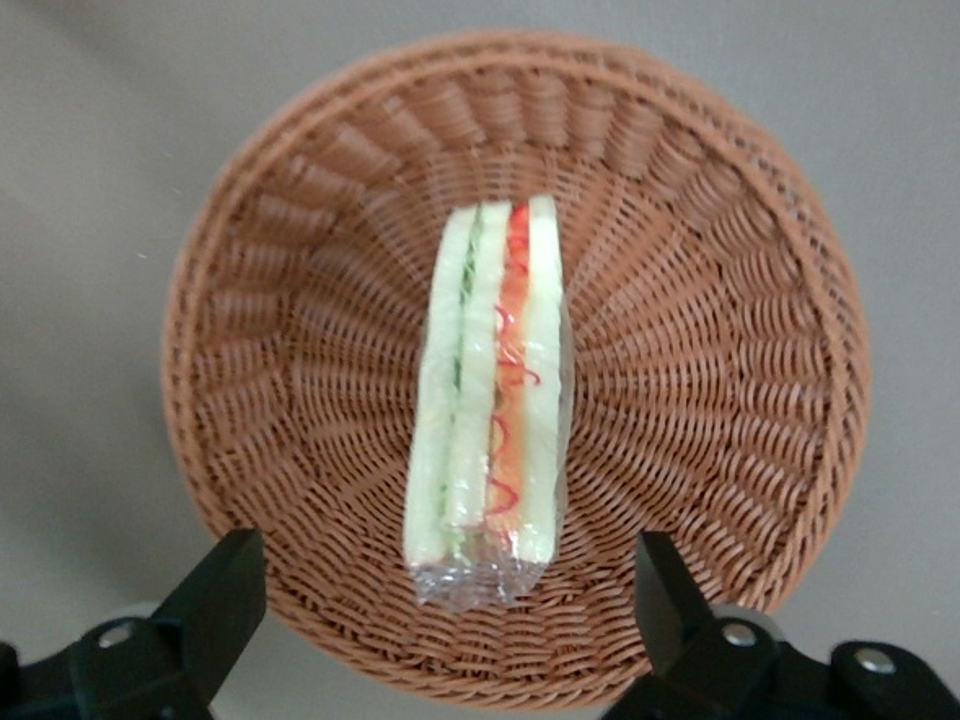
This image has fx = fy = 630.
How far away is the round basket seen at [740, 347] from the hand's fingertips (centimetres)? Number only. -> 18.3
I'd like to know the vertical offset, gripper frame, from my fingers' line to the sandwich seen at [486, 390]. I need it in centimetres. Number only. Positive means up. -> 2.6
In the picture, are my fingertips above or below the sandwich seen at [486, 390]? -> below
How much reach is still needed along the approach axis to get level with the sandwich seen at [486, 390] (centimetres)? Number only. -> 5.6
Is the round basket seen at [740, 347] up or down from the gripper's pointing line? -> up
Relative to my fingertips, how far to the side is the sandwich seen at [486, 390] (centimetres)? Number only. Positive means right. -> 0.7
